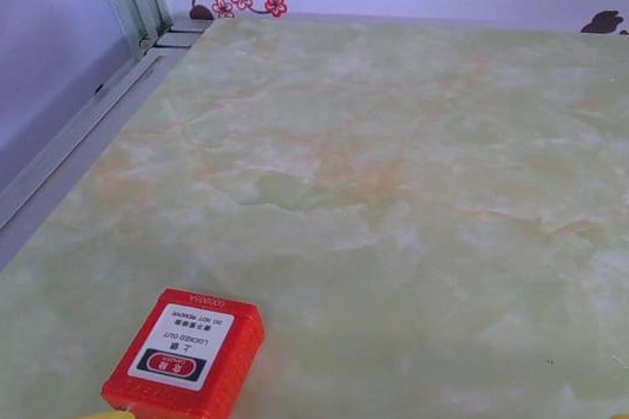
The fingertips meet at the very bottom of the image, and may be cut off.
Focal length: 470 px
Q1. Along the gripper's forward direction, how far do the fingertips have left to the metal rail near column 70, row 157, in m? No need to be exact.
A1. Approx. 0.20 meters

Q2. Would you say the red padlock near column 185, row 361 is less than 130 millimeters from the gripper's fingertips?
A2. Yes

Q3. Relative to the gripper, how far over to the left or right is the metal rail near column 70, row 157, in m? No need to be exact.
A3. Left: 0.18 meters

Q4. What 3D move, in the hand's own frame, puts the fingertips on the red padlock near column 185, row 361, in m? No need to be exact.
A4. Left: 0.06 meters, down: 0.03 meters, forward: 0.05 meters

